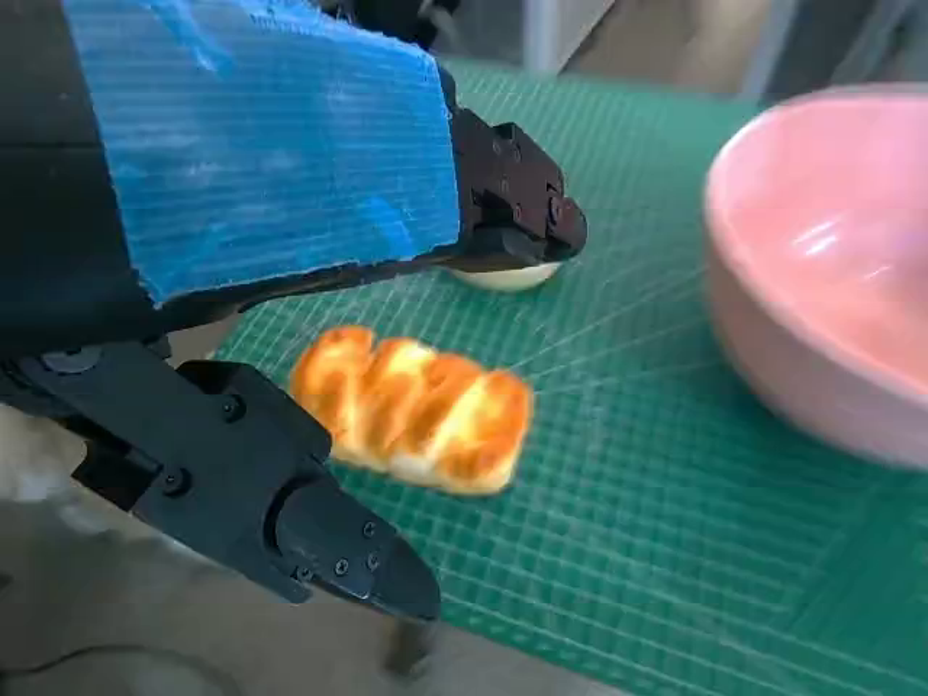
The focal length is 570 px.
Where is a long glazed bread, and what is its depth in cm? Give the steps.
Pixel: (413, 411)
Edge pixels: (292, 371), (521, 448)
Span in pixels = sqrt((521 - 292)^2 + (448 - 371)^2) = 242 px
Physical span: about 10.8 cm
Distance = focal length * physical span / span in pixels = 570 * 10.8 / 242 = 25.4 cm
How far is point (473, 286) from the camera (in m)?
0.34
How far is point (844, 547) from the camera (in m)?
0.24
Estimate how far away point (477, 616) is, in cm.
23.2
